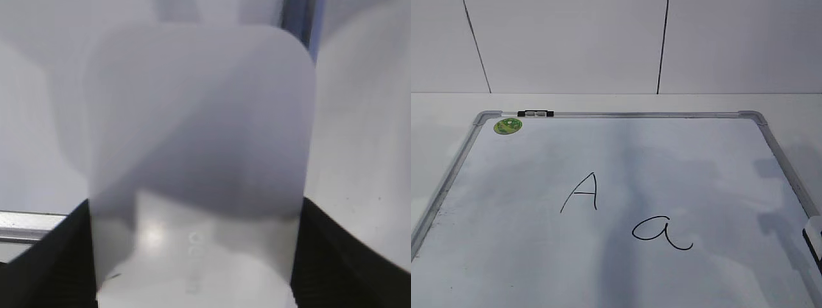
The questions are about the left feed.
distance camera to the eraser at (200, 163) ... 99mm
nearest to cam (the spot at pixel (345, 136)|the spot at pixel (215, 269)) ... The spot at pixel (215, 269)
excess range of the spot at pixel (19, 56) relative to the spot at pixel (259, 85) ... 85mm
the spot at pixel (64, 73) depth (from camera) ... 182mm
